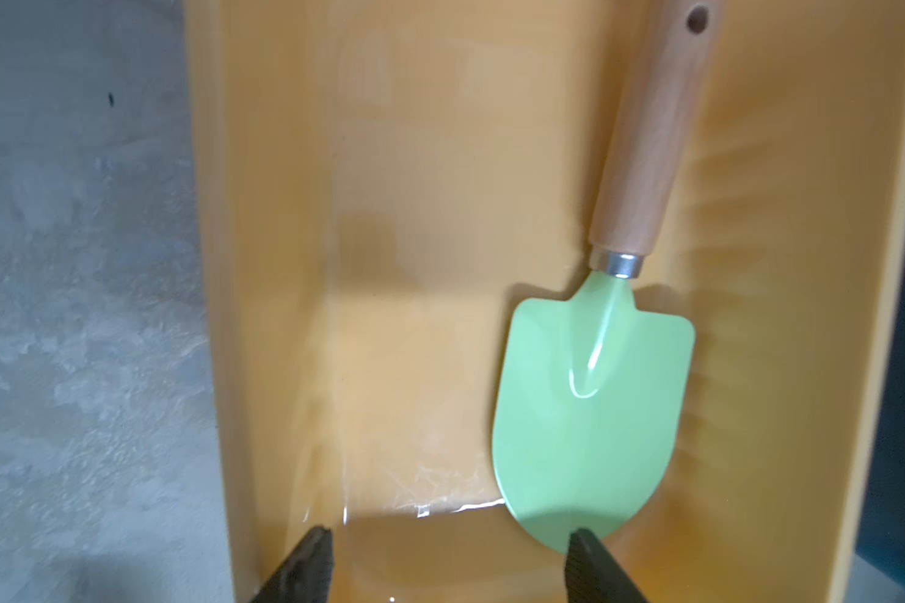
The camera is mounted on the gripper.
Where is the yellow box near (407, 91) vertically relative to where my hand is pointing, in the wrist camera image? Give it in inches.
3.5 inches up
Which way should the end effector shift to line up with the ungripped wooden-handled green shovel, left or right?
right
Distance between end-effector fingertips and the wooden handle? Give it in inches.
5.3 inches
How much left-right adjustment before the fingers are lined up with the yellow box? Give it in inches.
0.7 inches left
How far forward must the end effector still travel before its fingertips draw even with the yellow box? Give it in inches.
3.2 inches
